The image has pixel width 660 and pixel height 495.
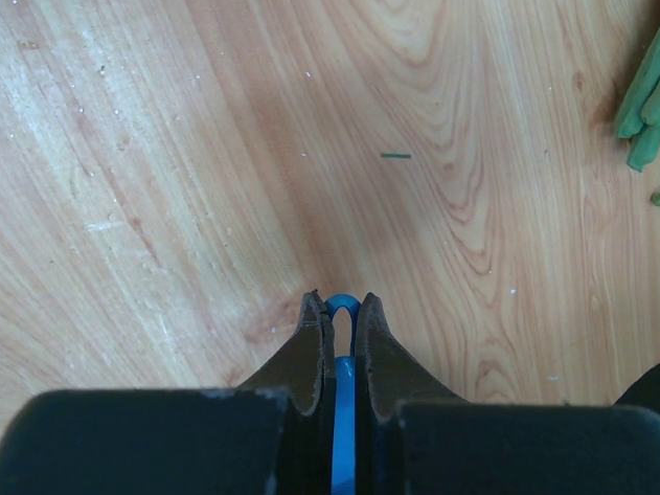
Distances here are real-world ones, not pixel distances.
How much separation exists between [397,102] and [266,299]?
9.8 centimetres

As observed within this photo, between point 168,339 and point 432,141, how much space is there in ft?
0.447

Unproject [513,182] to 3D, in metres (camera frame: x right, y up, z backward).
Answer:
(0.085, 0.030, -0.206)

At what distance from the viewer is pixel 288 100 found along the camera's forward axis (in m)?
0.172

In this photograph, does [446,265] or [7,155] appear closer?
[7,155]

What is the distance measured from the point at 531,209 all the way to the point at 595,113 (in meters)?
0.054

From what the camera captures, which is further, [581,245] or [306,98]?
[581,245]

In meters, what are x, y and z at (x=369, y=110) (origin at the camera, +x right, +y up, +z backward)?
(0.016, 0.055, -0.180)

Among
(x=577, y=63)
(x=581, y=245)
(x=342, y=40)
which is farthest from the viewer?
(x=581, y=245)

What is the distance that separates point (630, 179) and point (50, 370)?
0.277 metres

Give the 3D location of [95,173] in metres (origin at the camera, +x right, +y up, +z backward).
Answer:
(-0.083, 0.026, -0.163)

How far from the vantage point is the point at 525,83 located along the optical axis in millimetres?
194

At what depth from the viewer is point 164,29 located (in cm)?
15.6

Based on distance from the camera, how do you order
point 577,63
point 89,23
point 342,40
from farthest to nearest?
point 577,63
point 342,40
point 89,23

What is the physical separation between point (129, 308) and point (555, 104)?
0.202 metres

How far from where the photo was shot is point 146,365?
18.6 centimetres

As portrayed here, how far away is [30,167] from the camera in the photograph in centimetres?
15.7

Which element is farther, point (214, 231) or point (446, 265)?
point (446, 265)

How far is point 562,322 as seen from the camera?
23.6 cm

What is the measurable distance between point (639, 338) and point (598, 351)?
3.0 cm

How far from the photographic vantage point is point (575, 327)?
23.9 centimetres

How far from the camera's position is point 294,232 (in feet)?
0.611

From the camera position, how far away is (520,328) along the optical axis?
9.03 inches
